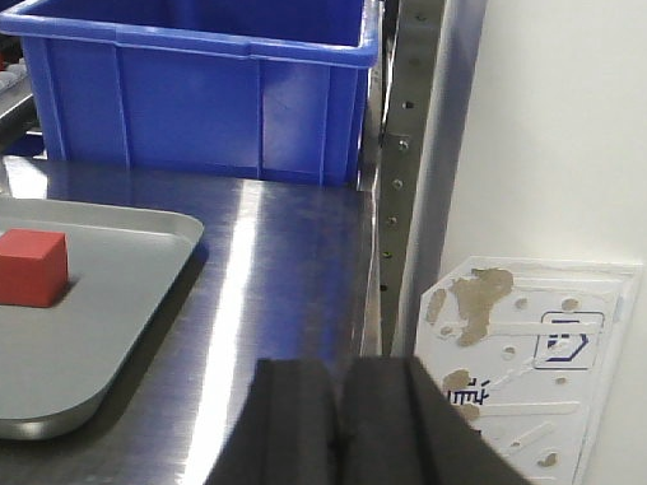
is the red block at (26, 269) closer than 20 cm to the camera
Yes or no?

no

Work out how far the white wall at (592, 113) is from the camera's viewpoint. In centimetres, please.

Close to 77.1 cm.

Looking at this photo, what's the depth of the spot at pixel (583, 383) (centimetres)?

Looks like 95.3 cm.

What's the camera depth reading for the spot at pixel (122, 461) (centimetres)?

The spot at pixel (122, 461) sits about 28.4 cm away.

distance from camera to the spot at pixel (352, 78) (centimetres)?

Approximately 57.1 cm.

